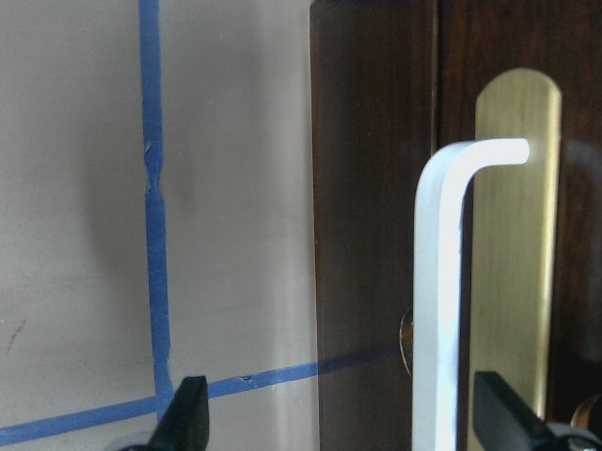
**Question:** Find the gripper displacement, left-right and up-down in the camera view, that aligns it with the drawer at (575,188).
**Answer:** 6.6 cm to the right, 7.2 cm up

